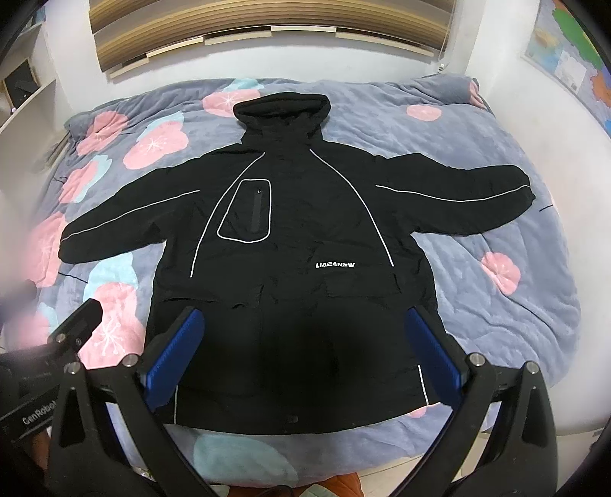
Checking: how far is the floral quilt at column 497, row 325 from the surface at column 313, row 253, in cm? About 45.4 cm
